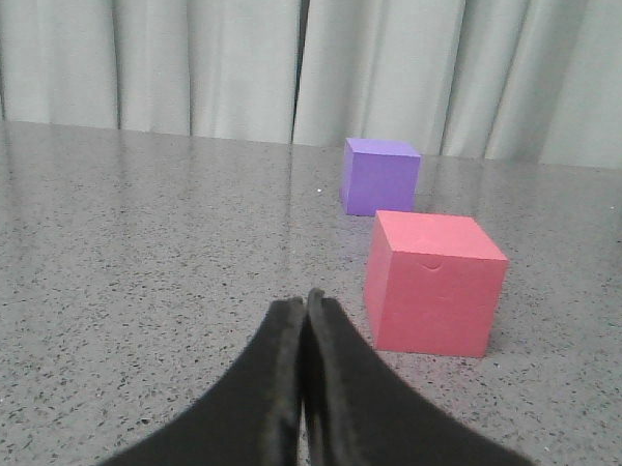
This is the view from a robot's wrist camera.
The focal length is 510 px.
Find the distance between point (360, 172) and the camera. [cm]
45.4 centimetres
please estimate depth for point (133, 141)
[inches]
25.7 inches
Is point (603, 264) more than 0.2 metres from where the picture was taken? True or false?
true
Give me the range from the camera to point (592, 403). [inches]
10.1 inches
